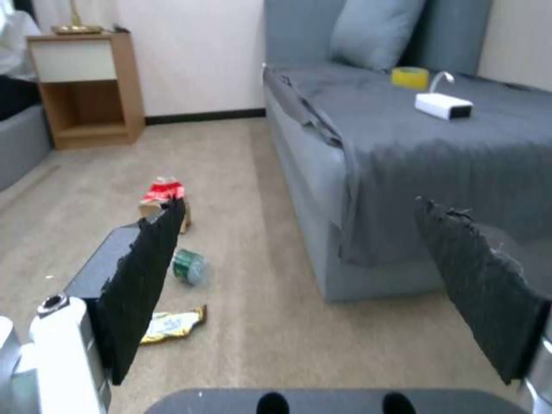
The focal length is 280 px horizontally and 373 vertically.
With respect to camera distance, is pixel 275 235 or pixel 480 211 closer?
pixel 480 211

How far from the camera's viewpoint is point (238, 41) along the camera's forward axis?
1801mm

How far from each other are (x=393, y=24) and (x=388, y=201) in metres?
0.87

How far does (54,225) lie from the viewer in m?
0.97

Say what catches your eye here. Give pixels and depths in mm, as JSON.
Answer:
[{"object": "bottle", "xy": [189, 266], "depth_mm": 719}, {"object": "grey sofa", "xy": [368, 173], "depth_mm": 505}, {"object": "wrapper", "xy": [173, 322], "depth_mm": 641}, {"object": "packet", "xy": [164, 188], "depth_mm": 1083}, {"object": "yellow tape roll", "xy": [409, 77], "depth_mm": 937}, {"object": "white box", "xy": [443, 104], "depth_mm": 662}]

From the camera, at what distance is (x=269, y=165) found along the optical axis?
134.0cm

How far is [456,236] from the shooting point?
96 mm

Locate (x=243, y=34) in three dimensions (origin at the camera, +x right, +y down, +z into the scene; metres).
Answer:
(-0.216, -0.835, 1.793)

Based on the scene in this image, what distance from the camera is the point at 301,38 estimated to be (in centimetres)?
169.0

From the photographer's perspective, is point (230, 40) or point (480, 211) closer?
point (480, 211)

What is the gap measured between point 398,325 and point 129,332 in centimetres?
68.2

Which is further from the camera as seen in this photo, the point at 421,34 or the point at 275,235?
the point at 421,34

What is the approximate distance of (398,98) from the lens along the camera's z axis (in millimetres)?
817

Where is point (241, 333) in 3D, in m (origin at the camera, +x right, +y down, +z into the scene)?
(-0.080, 0.215, 0.634)

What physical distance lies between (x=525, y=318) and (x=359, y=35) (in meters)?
1.41

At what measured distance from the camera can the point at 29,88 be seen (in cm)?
143.4

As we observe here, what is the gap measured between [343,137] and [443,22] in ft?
2.85

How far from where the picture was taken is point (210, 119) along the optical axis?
1939mm
